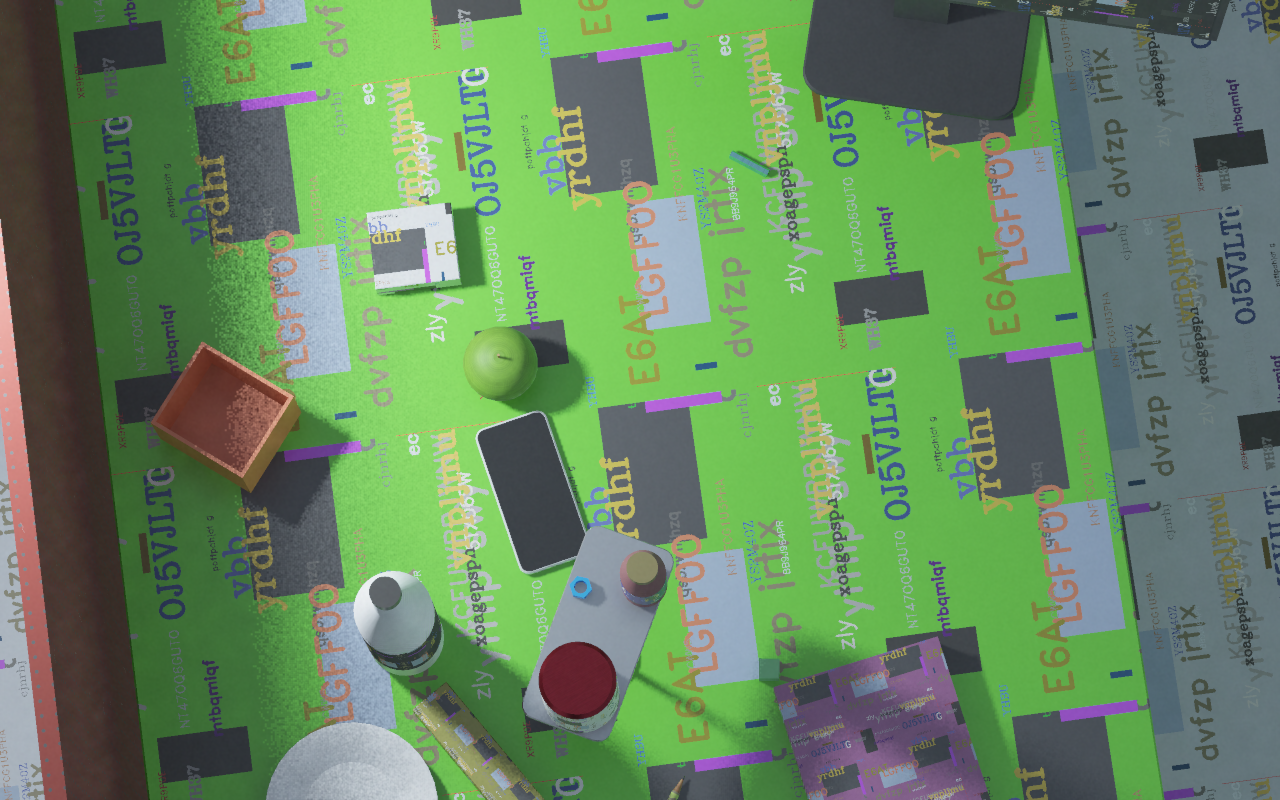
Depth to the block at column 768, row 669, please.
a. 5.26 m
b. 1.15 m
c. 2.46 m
a
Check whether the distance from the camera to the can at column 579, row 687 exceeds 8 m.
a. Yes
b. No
b
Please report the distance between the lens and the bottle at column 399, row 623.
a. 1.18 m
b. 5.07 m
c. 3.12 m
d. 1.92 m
b
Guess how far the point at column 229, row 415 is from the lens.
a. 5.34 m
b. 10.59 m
a
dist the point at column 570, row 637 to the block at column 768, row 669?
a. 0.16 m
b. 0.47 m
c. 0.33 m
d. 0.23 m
d
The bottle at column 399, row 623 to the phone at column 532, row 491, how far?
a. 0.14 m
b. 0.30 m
b
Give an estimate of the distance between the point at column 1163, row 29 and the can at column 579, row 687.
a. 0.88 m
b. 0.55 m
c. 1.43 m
a
